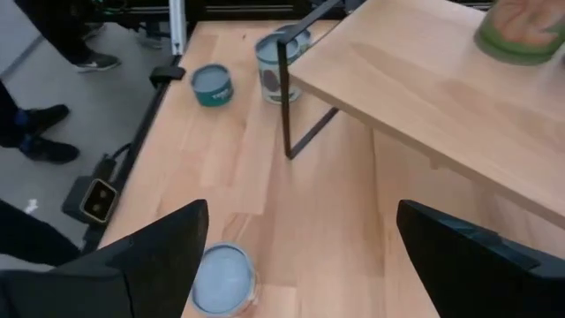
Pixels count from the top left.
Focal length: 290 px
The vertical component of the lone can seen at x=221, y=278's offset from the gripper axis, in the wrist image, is 13.8 centimetres down.
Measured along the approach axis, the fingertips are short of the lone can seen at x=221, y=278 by 11.1 centimetres.
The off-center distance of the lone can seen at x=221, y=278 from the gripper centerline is 6.5 centimetres left.
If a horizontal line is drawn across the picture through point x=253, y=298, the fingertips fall above it.
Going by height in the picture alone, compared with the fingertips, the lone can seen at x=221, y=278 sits lower.
